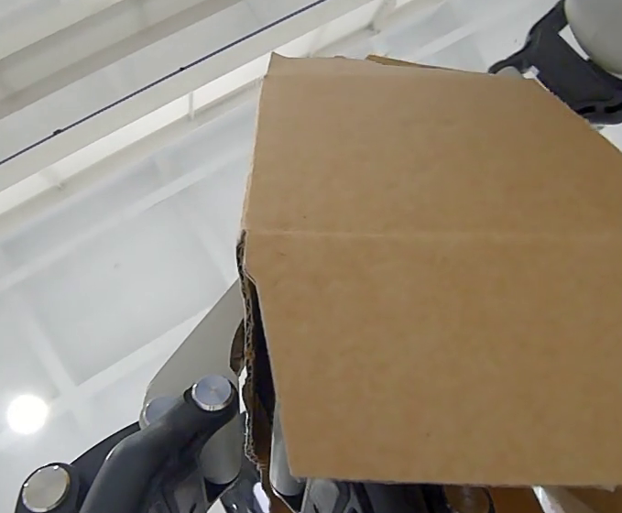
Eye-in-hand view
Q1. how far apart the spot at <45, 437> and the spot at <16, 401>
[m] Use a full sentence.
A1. The distance of the spot at <45, 437> from the spot at <16, 401> is about 0.37 metres.

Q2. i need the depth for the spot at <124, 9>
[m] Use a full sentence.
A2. Seen from the camera, the spot at <124, 9> lies at a depth of 3.05 metres.

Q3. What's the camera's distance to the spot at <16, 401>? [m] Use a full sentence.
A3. The spot at <16, 401> is at a depth of 3.28 metres.

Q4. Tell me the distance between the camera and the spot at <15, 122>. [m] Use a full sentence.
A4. In camera coordinates, the spot at <15, 122> has a depth of 3.22 metres.

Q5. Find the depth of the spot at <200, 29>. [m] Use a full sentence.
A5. The spot at <200, 29> is at a depth of 3.55 metres.

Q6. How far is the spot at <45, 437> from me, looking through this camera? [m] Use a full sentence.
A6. The spot at <45, 437> has a depth from the camera of 3.30 metres.

